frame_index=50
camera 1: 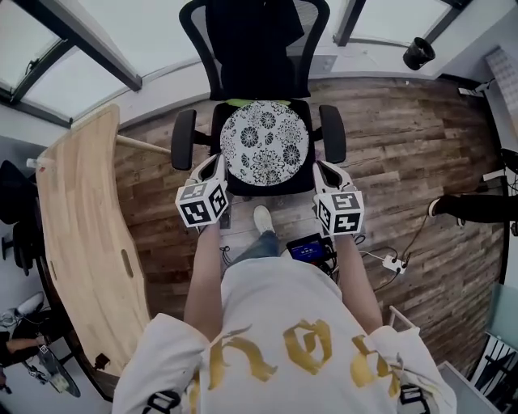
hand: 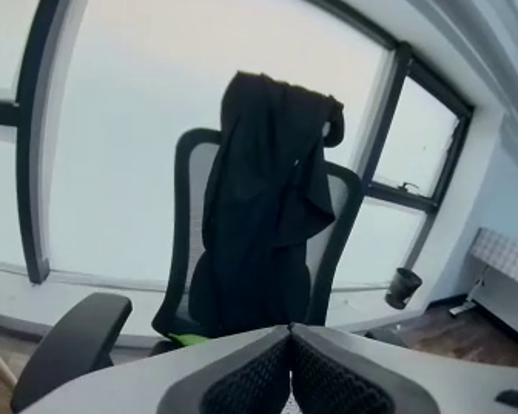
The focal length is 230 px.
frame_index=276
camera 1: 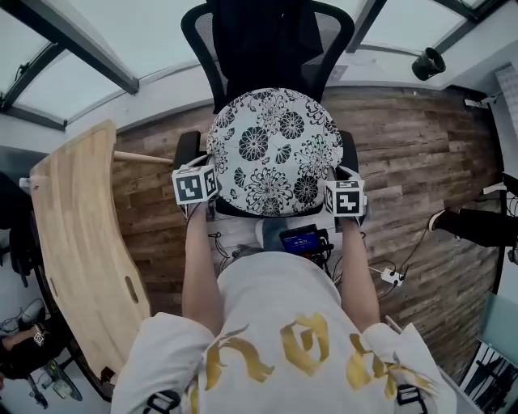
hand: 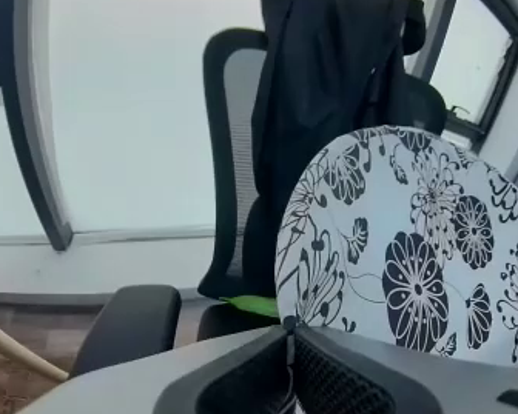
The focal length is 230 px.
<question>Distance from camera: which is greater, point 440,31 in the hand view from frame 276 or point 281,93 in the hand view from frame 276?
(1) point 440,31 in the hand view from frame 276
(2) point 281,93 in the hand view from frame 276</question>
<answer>(1)</answer>
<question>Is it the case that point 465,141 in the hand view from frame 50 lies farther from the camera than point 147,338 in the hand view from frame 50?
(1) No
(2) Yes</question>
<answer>(2)</answer>
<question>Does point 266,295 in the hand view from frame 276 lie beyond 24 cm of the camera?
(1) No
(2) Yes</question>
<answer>(2)</answer>
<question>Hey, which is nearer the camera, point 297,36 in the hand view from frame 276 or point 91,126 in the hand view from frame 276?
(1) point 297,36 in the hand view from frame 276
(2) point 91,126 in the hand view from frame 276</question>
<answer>(1)</answer>
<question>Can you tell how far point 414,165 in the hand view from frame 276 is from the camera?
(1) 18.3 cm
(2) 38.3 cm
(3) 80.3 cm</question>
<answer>(1)</answer>
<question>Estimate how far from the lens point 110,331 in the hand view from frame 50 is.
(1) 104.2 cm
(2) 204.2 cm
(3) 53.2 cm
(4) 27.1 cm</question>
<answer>(4)</answer>
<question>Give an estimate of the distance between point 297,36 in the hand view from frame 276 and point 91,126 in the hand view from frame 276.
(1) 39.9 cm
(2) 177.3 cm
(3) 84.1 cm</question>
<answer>(3)</answer>
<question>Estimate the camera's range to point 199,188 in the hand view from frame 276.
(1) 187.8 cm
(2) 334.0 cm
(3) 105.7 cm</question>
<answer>(3)</answer>
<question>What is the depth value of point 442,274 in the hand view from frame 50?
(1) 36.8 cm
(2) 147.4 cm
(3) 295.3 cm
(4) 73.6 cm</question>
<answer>(2)</answer>
